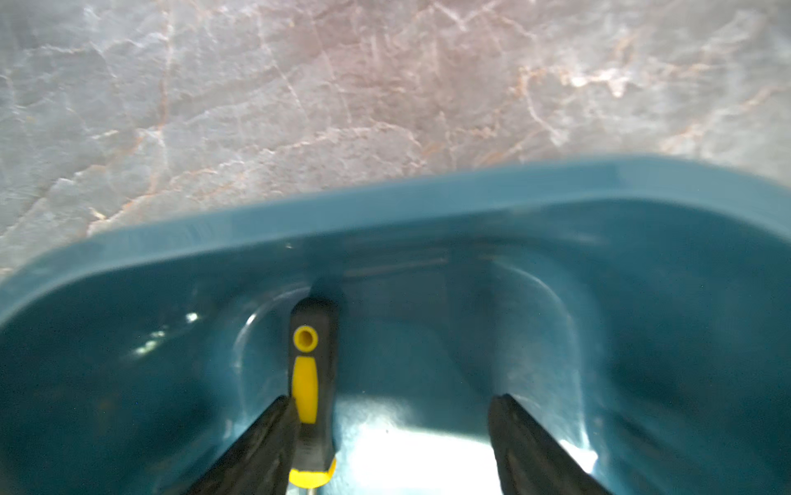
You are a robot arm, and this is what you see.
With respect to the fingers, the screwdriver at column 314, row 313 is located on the left.
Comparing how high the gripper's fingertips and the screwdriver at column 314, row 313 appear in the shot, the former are lower.
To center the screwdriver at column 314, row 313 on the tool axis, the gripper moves 1.0 in to the left and 1.1 in up.
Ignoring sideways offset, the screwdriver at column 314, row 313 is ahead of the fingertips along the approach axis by 0.4 in.
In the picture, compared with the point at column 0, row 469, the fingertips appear higher.
